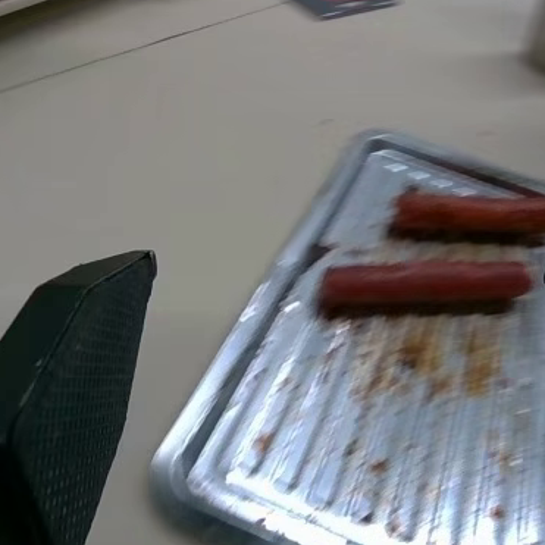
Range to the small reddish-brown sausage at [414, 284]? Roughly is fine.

24 centimeters.

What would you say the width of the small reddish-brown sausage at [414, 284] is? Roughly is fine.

2 centimeters.

